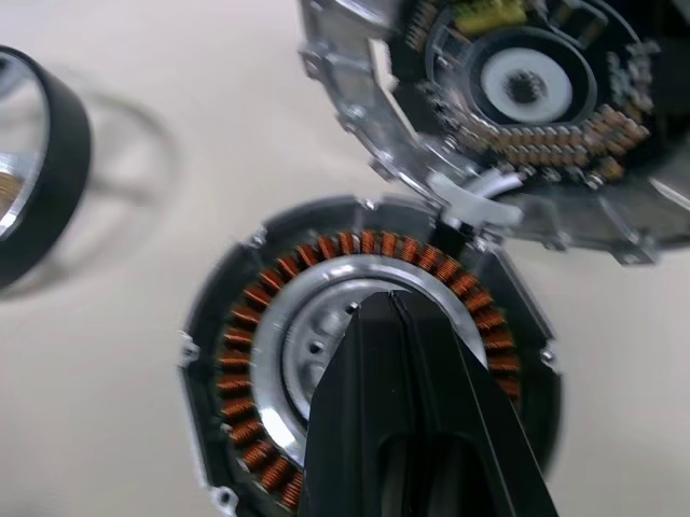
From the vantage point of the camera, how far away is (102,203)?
6.04 inches

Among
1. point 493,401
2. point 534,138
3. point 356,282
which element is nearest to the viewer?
point 493,401

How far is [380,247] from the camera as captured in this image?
12.3 cm

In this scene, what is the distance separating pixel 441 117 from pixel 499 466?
0.071 metres

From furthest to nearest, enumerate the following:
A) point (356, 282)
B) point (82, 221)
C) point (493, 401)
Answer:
1. point (82, 221)
2. point (356, 282)
3. point (493, 401)

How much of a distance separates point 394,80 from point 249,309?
0.218 ft

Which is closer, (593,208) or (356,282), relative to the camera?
(593,208)

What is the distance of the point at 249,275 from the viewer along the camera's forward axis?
11.8 cm

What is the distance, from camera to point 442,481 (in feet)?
0.183

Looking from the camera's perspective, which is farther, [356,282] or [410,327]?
[356,282]

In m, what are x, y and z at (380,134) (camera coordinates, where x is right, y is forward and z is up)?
(0.011, 0.106, 0.031)

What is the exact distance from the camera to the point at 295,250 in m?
0.123

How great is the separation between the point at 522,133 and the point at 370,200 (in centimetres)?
4.8

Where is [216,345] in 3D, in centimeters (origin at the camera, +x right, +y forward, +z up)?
(-3.1, 11.0, -2.2)

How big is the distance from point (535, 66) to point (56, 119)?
0.125 meters

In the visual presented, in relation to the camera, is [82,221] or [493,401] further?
[82,221]

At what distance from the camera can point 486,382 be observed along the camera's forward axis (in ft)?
0.217

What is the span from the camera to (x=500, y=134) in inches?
3.54

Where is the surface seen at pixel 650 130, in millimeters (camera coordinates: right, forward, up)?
(53, 72, 22)

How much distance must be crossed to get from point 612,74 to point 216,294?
0.095 meters

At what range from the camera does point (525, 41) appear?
0.072 metres

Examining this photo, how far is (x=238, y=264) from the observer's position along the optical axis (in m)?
0.115

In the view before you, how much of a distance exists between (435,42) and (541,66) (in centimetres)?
2.0
